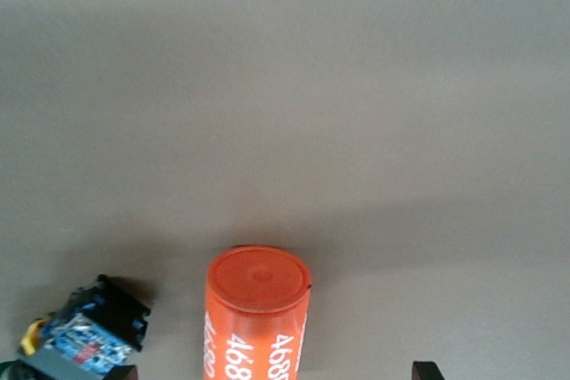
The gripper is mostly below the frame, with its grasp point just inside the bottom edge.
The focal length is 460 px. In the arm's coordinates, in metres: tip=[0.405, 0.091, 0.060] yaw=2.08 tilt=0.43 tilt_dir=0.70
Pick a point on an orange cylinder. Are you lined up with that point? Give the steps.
Orange cylinder: at (257, 288)
Where the gripper would land: (275, 316)
Offset right in the image ≈ -0.007 m
Offset up in the image ≈ 0.005 m
Image right, in the arm's axes = (cos(yaw), sin(yaw)) = (cos(2.08), sin(2.08)) = (-0.487, 0.873)
Image up, in the arm's axes = (-sin(yaw), cos(yaw)) = (-0.873, -0.487)
Move = offset right × image right + offset up × image up = -0.007 × (-0.487, 0.873) + 0.005 × (-0.873, -0.487) = (-0.001, -0.009) m
Goal = tip + move = (0.405, 0.091) + (-0.001, -0.009) = (0.404, 0.082) m
Distance to move = √((-0.001)² + (-0.009)²) = 0.009 m
Lined up (within 0.02 m)? 0.009 < 0.02, so yes
